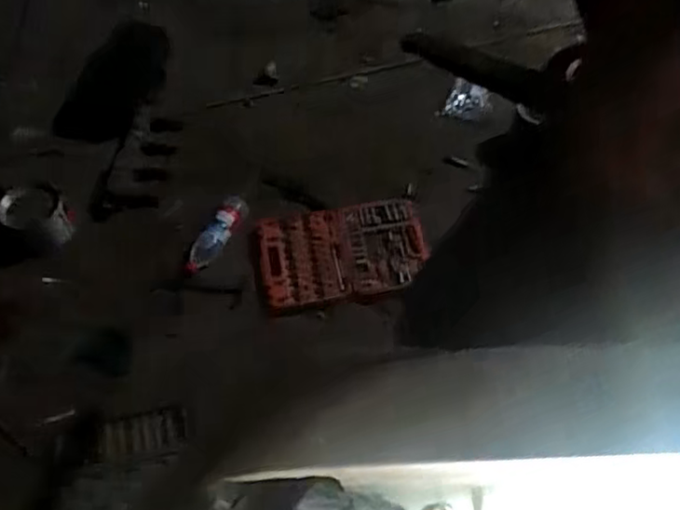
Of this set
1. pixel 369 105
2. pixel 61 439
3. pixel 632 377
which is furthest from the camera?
pixel 369 105

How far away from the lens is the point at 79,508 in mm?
1309

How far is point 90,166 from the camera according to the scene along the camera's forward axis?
1.834 meters

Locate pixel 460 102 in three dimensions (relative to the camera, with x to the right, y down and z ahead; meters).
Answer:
(0.306, -0.387, 1.681)

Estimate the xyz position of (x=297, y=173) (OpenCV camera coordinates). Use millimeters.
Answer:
(-108, -209, 1694)

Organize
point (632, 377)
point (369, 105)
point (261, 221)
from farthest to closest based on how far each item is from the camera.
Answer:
point (369, 105)
point (261, 221)
point (632, 377)

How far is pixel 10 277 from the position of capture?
1.533m

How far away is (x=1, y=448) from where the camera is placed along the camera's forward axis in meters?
1.389

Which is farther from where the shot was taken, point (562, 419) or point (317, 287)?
point (317, 287)

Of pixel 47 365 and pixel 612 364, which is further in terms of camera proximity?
pixel 47 365

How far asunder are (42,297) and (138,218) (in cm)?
29.4

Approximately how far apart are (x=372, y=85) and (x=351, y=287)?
57.5 centimetres

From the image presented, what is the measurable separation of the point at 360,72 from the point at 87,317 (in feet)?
3.031

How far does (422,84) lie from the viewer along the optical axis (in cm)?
170.9

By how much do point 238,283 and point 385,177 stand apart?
0.461m

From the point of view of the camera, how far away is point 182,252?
5.279 feet

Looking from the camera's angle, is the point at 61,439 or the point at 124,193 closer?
the point at 61,439

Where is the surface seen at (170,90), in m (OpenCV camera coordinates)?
(-0.450, -0.436, 1.754)

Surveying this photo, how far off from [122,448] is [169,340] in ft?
0.787

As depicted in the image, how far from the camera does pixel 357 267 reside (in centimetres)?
150.6

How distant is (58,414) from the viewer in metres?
1.402

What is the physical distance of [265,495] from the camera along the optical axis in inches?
17.07

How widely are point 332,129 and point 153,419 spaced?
2.714 feet
